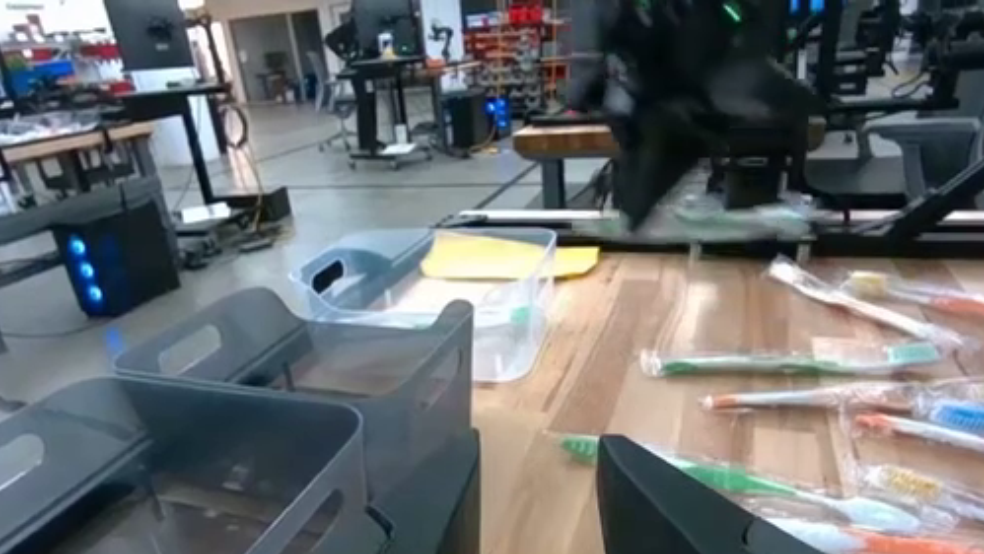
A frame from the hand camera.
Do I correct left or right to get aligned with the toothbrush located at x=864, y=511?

Right.

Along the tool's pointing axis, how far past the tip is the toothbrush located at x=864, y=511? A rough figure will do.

0.19m.

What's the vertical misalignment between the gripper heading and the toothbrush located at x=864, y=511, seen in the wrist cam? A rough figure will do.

0.13m down.

